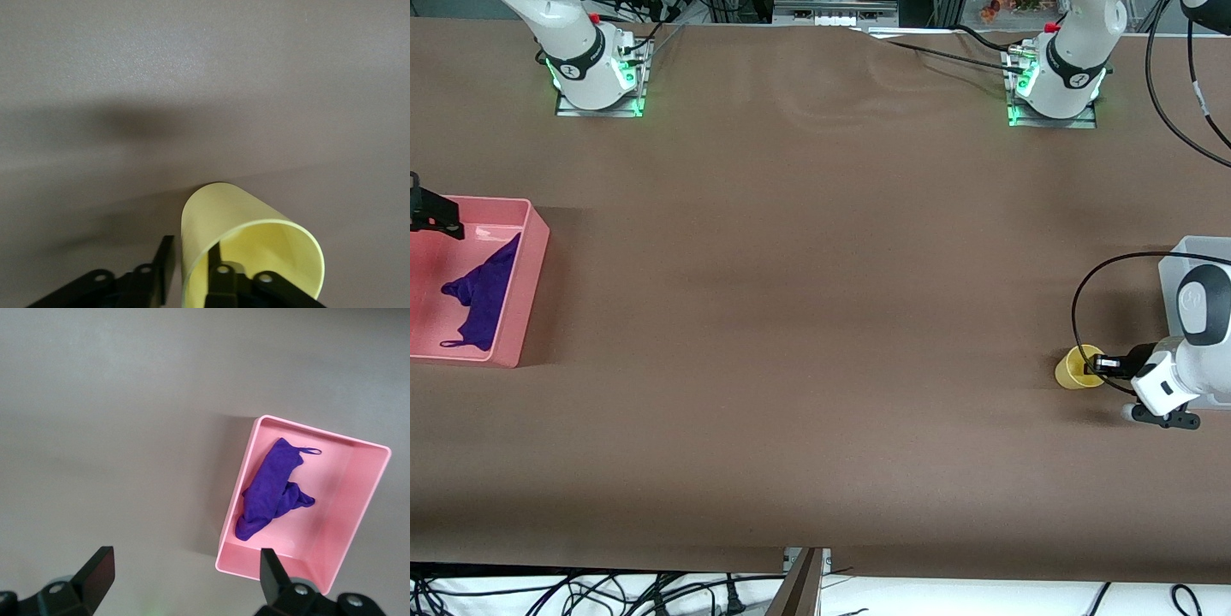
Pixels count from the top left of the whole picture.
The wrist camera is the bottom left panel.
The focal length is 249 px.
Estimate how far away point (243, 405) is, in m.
0.52
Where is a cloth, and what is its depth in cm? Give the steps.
Location: (273, 488)
Opposite edges: (253, 478), (299, 506)
Span in pixels = sqrt((299 - 253)**2 + (506 - 478)**2) = 54 px
True span ~ 11.7 cm
Depth = focal length * true span / span in pixels = 249 * 11.7 / 54 = 53.9 cm
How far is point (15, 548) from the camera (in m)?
0.63
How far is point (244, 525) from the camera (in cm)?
55.0
